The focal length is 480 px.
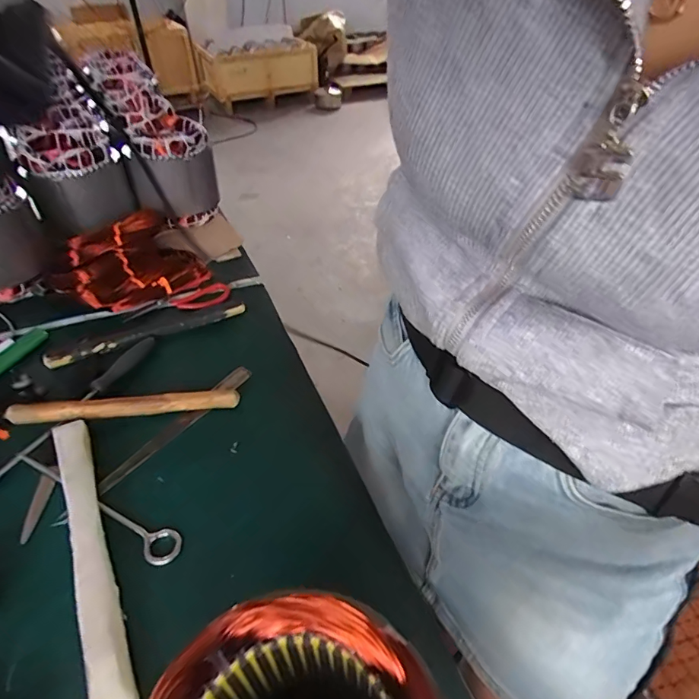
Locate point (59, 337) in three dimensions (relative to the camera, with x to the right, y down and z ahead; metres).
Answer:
(-0.389, -0.016, 0.638)

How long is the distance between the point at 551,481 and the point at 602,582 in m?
0.111

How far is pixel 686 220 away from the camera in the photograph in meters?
0.154

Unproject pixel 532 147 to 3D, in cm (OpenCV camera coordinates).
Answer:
(6.7, -7.4, 17.5)

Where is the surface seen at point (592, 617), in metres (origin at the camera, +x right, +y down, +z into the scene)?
(0.193, 0.214, 0.375)

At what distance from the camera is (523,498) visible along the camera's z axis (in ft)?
1.148

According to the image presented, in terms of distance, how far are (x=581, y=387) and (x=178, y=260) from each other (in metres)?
0.672

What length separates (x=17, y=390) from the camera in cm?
57.6

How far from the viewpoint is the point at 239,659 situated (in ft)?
0.826

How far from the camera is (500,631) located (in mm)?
425

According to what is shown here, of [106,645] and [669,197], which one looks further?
[106,645]

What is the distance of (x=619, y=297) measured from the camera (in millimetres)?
182

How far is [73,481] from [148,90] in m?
0.958

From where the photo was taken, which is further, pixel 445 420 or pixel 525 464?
pixel 445 420

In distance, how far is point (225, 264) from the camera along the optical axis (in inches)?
31.07

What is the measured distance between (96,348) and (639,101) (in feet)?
2.093

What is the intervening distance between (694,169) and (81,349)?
0.657m

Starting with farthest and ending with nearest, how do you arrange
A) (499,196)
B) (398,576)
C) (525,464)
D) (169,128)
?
1. (169,128)
2. (398,576)
3. (525,464)
4. (499,196)

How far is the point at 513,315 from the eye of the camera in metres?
0.257

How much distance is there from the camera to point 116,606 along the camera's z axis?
0.392 metres

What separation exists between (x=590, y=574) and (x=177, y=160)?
80.8cm

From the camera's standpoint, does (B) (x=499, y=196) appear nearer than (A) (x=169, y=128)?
Yes

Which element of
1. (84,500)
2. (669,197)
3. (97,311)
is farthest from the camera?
(97,311)
